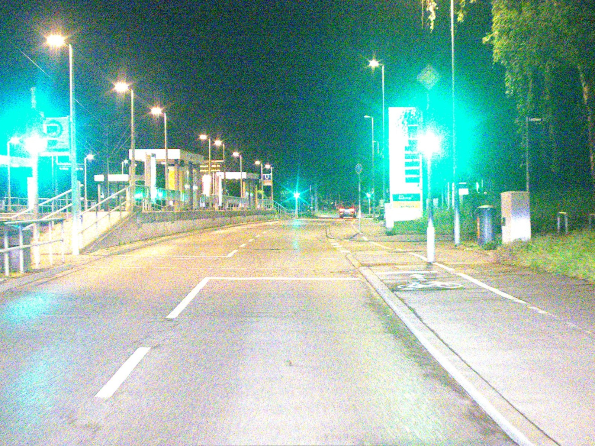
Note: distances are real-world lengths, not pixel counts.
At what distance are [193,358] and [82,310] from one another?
4.60 m

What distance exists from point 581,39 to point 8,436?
2634cm

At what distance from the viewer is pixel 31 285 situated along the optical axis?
64.1 feet

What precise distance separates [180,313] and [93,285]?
491 centimetres

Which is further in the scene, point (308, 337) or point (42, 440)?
point (308, 337)

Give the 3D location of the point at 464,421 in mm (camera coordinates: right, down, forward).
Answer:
(1113, 1311, 8492)

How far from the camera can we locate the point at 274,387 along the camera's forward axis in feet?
32.6

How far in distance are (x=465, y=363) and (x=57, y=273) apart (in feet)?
43.3

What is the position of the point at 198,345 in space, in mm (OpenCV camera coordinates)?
(-977, 1191, 12513)

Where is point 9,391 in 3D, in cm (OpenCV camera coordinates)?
(-211, 123, 933)

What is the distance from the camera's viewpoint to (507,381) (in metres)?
9.81

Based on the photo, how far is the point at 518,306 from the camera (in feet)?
51.0

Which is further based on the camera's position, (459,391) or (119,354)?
(119,354)

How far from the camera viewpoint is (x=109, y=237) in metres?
33.5

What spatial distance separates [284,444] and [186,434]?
676 mm

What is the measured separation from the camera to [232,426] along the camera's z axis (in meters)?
8.22

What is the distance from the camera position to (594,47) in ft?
105

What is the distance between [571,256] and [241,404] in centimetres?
1276

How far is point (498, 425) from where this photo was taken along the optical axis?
8.38 meters

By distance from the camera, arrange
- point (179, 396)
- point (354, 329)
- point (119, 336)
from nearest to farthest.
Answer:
point (179, 396), point (119, 336), point (354, 329)

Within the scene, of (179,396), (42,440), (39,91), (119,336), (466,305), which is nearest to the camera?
(42,440)

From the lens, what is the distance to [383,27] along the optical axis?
5063 centimetres

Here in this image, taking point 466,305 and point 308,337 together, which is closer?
point 308,337
